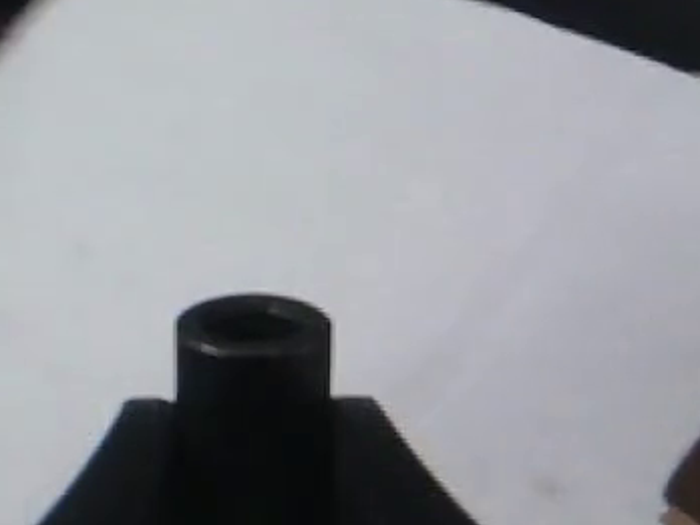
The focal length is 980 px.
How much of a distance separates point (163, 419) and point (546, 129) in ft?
1.176

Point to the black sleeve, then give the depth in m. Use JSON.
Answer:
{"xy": [250, 363], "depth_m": 0.103}

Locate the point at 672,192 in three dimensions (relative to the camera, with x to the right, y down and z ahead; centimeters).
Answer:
(12.7, -2.8, 40.6)

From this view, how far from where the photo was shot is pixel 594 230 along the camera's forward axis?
0.409 m

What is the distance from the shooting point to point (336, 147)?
0.477m

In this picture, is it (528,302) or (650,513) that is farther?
(528,302)

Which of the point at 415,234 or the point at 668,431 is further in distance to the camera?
the point at 415,234

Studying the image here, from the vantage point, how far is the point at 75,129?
0.549m

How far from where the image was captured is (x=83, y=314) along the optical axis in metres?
0.478

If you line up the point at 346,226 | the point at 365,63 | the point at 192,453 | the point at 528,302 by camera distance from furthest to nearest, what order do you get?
the point at 365,63, the point at 346,226, the point at 528,302, the point at 192,453

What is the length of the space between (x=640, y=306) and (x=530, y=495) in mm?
83

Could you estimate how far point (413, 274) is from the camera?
1.401 ft

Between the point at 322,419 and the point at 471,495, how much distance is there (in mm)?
275

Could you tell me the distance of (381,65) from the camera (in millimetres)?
493

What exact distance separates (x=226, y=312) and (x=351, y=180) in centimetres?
35.5

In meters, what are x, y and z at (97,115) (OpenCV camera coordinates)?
(-0.144, -0.084, 0.548)

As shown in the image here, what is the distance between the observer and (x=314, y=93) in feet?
1.639

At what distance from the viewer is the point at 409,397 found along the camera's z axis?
0.400 meters
